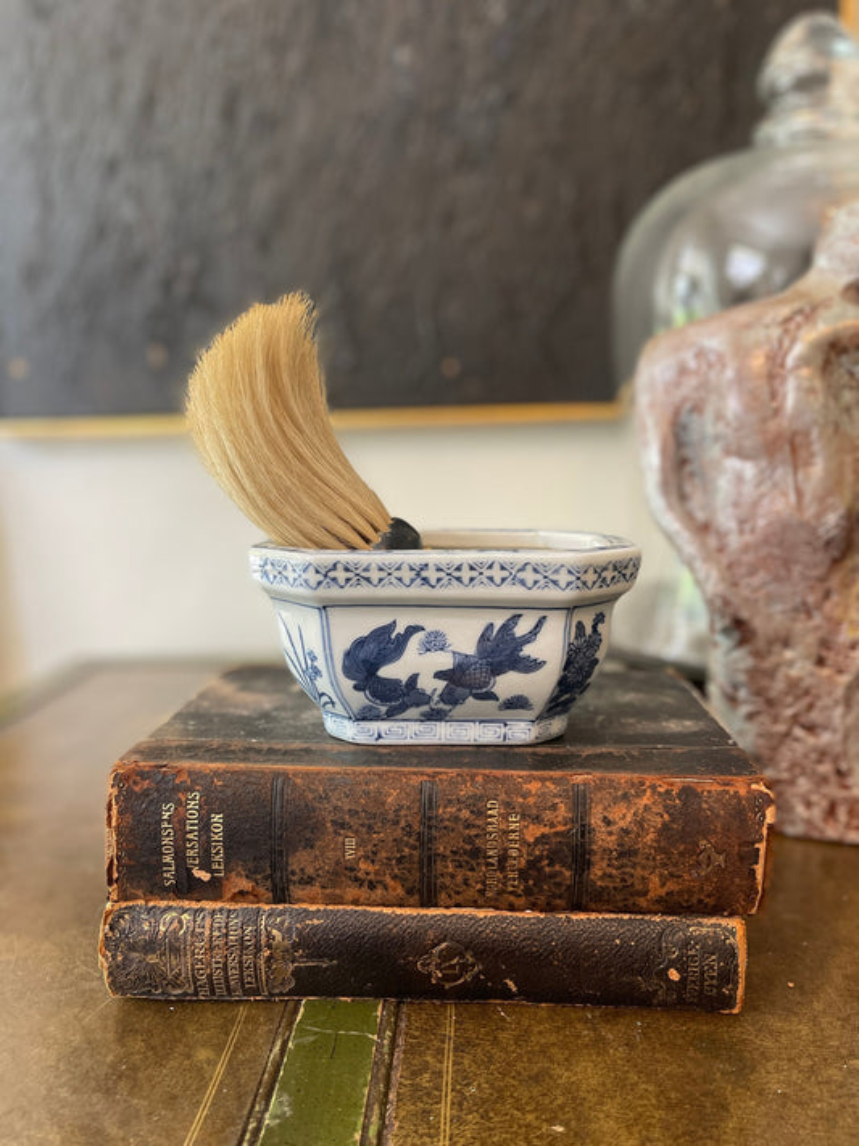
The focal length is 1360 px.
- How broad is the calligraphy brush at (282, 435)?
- Around 50 mm, I'd say.
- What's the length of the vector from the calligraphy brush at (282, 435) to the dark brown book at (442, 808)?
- It comes to 155 mm.
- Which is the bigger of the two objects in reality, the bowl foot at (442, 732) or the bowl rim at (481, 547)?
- The bowl rim, in real size.
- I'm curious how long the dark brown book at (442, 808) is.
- around 246 mm
